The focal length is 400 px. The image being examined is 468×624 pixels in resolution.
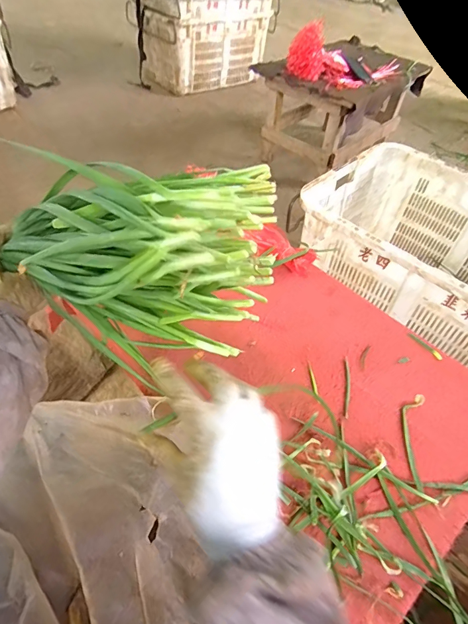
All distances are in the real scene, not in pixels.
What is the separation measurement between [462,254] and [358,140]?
2.441 feet

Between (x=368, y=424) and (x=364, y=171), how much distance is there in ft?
2.79

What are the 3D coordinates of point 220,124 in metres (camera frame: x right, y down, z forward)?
(-0.077, -1.063, 2.276)

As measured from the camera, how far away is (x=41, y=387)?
0.36m

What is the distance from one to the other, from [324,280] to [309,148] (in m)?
1.10

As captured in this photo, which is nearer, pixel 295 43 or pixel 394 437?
pixel 394 437

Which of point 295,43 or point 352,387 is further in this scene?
point 295,43

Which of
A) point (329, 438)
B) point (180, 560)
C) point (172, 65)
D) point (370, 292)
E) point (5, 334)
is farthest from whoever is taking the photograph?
point (172, 65)

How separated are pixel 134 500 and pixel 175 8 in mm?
2472

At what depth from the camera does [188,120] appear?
2337 millimetres

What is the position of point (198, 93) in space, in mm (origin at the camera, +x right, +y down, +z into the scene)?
(-219, -1354, 2476)

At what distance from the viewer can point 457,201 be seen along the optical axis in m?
1.17

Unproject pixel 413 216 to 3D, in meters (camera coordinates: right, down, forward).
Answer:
(0.579, -0.309, 1.293)

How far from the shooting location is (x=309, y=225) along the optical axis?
3.279 ft

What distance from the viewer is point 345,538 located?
0.47 metres

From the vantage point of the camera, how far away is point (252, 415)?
12.38 inches

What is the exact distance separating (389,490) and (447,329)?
49.0 cm

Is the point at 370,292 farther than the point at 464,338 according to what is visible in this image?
Yes

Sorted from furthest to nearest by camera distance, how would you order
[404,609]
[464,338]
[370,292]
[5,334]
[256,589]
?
[370,292], [464,338], [404,609], [5,334], [256,589]

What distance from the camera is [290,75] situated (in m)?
1.56

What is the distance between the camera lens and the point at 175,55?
7.476 feet

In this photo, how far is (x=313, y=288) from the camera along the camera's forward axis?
78.6 cm

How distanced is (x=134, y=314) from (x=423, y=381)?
525mm
